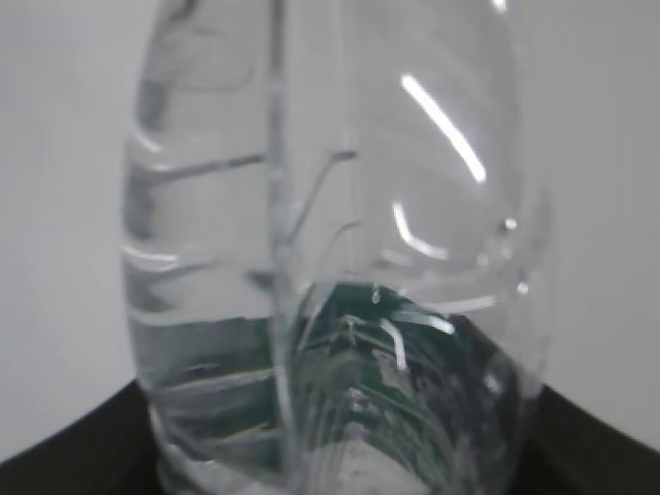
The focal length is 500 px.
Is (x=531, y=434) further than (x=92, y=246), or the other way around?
(x=92, y=246)

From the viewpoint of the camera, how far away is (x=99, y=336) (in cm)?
40.4

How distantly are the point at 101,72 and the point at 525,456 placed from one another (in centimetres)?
41.6

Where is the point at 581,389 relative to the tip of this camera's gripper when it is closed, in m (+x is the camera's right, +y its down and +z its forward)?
(0.160, 0.077, 0.206)

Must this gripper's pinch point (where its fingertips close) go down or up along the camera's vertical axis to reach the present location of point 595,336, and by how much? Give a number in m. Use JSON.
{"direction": "down", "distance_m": 0.043}

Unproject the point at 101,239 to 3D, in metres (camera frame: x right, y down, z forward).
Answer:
(-0.182, 0.009, 0.402)

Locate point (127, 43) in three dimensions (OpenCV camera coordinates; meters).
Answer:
(-0.174, -0.157, 0.432)

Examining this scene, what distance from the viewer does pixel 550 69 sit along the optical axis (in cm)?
33.7

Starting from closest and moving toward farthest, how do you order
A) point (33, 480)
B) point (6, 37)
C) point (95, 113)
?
point (33, 480), point (6, 37), point (95, 113)

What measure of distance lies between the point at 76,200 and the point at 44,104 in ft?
0.233

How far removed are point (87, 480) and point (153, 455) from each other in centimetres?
1.3

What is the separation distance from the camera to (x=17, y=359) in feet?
1.036

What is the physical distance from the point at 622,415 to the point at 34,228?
0.395 metres

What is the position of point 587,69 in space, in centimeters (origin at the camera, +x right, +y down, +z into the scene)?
(16.6, -10.4, 33.2)

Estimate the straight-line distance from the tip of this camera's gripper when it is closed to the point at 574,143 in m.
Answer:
0.277

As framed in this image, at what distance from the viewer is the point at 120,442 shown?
0.231 feet

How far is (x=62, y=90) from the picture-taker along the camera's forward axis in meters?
0.352

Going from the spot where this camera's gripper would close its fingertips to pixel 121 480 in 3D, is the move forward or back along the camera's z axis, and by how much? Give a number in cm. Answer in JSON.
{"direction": "back", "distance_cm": 5.9}

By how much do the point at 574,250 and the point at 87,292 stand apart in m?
0.348

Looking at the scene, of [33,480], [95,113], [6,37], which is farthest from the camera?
[95,113]

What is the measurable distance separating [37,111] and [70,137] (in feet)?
0.117

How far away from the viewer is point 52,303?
13.68 inches

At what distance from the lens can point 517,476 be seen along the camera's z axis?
0.074 metres

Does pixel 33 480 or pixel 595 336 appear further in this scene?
pixel 595 336

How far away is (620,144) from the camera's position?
327 mm

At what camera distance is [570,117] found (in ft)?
1.095

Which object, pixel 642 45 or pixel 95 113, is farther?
pixel 95 113
